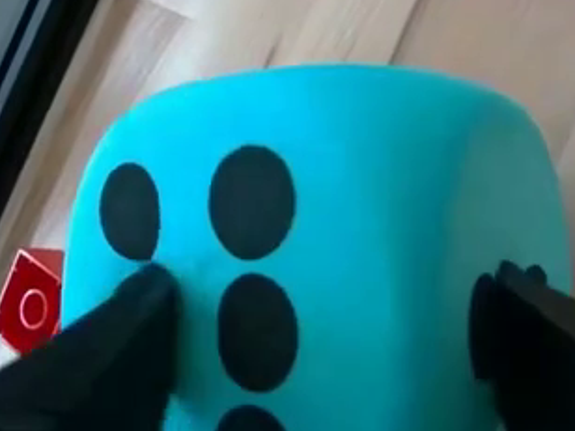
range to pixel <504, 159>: 10 cm
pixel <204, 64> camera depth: 20 cm
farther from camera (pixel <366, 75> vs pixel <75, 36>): pixel <75, 36>
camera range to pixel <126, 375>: 8 cm
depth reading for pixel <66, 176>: 23 cm
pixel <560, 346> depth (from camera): 8 cm
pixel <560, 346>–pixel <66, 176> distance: 19 cm
